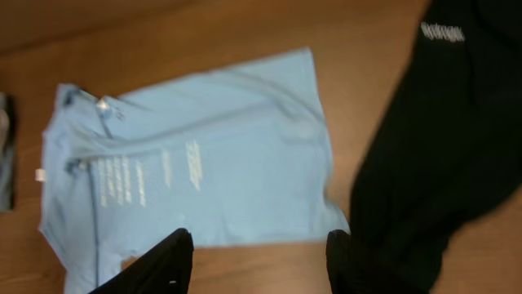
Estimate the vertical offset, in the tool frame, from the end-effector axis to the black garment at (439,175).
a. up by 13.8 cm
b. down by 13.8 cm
b
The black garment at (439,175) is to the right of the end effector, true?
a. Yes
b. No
a
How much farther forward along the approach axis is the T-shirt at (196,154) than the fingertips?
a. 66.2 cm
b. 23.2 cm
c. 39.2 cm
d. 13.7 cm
c
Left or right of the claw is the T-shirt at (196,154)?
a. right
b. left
b
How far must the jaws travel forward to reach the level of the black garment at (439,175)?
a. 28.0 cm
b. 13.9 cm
a
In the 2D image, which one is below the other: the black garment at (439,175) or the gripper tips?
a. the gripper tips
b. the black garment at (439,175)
a
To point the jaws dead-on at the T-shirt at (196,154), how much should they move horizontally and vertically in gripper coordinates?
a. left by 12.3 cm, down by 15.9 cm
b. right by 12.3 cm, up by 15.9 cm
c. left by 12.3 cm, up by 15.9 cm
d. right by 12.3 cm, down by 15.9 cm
a
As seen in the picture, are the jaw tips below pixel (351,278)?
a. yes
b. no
b
